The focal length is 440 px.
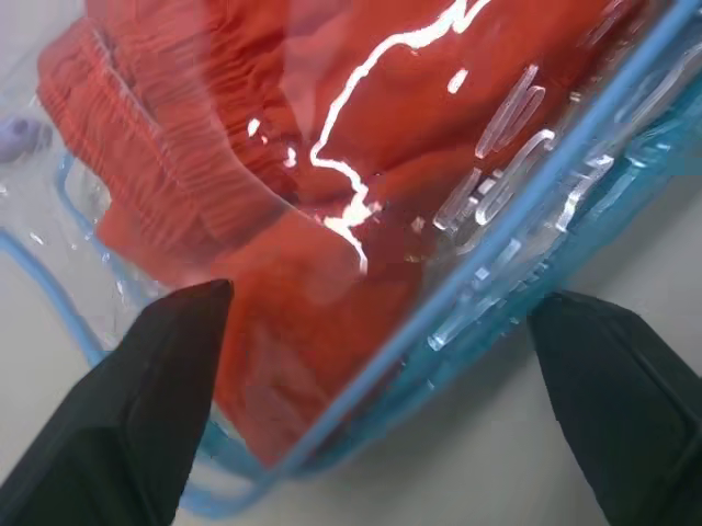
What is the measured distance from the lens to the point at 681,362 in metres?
0.065

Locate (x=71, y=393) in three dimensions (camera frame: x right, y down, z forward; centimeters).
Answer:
(-4.0, 1.9, 6.1)

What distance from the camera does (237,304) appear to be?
4.33 inches

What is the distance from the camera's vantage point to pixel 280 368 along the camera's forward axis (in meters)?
0.106

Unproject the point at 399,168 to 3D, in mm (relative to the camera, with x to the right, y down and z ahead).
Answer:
(11, -22, 100)

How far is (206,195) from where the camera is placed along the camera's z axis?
11.6 cm

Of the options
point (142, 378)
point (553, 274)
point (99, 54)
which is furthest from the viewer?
point (99, 54)

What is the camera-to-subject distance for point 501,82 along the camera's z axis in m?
0.092

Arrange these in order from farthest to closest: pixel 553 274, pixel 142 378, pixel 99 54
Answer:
pixel 99 54 > pixel 553 274 > pixel 142 378

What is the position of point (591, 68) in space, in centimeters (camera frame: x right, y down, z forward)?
(4.8, -3.9, 8.5)

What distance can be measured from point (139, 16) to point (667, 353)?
150 mm

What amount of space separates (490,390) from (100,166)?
129 millimetres

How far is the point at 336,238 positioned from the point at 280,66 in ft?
0.156

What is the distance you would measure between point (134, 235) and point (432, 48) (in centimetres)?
9.7

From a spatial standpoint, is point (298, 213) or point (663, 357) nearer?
point (663, 357)

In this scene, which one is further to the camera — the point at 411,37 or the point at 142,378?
the point at 411,37

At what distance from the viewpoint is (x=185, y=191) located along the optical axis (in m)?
0.118

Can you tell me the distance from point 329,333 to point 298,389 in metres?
0.016

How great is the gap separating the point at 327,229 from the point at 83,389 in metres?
0.062

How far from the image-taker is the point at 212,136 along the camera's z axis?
116 millimetres

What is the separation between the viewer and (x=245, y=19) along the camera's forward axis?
11.2cm

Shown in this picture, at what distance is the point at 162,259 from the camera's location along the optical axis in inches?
4.97

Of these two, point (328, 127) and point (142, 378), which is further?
point (328, 127)
